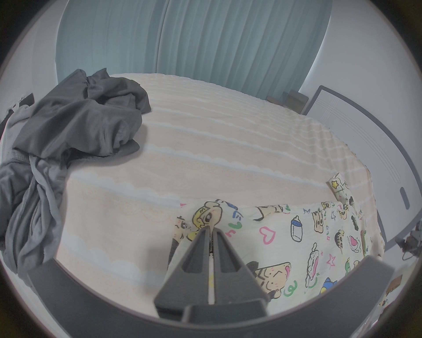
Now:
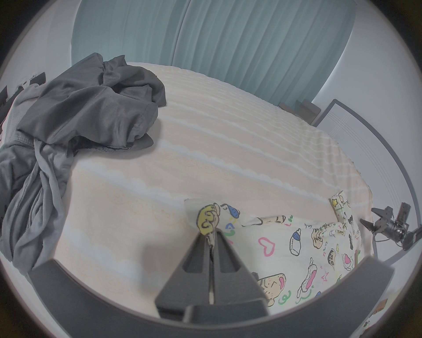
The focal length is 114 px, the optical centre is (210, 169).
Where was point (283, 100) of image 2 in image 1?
[270, 93]
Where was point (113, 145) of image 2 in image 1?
[101, 153]
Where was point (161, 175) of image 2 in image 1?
[148, 176]
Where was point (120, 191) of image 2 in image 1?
[111, 196]
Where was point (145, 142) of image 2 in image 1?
[131, 147]
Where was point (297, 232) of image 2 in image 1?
[295, 219]
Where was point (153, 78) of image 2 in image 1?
[136, 86]
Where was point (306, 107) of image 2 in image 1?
[293, 97]
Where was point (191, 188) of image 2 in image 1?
[178, 185]
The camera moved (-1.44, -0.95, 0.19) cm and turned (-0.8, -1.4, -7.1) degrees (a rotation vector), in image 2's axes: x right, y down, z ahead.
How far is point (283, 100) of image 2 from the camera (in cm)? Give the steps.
Same point in image 1: (270, 93)
Lens distortion: too large to triangulate
Depth by eye ≈ 111.6 cm
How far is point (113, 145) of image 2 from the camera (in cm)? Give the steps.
Same point in image 1: (101, 153)
Lens distortion: too large to triangulate
Depth by eye ≈ 11.0 cm
